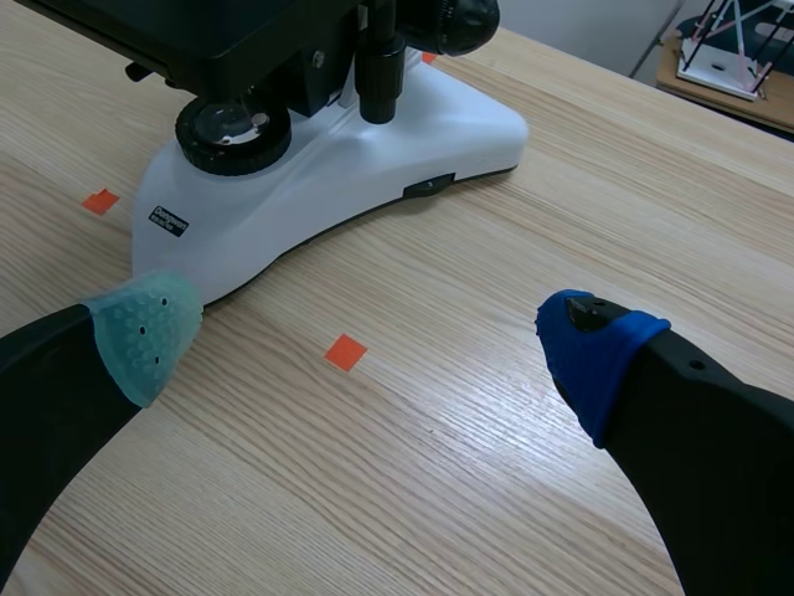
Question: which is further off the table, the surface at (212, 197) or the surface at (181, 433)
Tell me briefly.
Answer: The surface at (212, 197) is higher.

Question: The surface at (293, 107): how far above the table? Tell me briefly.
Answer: It's 8.2 cm up.

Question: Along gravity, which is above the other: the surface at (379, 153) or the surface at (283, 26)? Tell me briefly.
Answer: It's the surface at (283, 26).

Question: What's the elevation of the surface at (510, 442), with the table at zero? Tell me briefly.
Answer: Its height is 0.0 cm.

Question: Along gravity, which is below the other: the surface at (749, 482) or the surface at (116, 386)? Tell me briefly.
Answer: The surface at (116, 386) is lower.

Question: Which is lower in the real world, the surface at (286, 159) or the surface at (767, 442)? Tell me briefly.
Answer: The surface at (286, 159) is lower.

